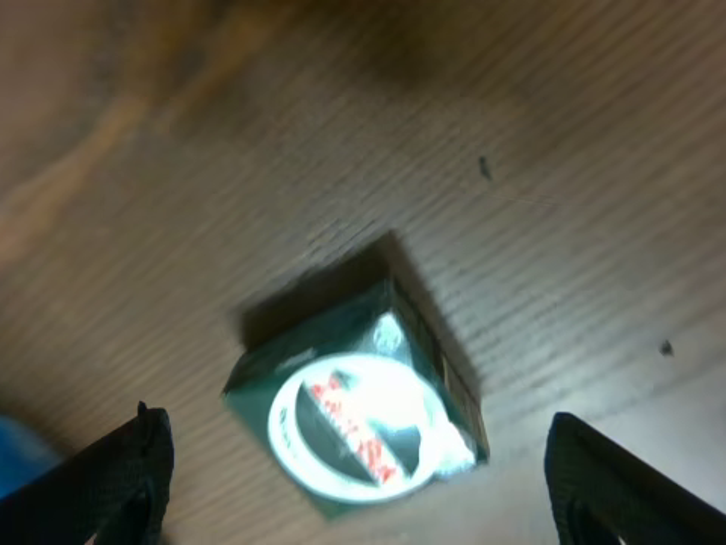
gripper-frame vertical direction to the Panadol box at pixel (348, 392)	down
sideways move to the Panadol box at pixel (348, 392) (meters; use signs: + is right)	-0.003
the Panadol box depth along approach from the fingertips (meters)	0.045
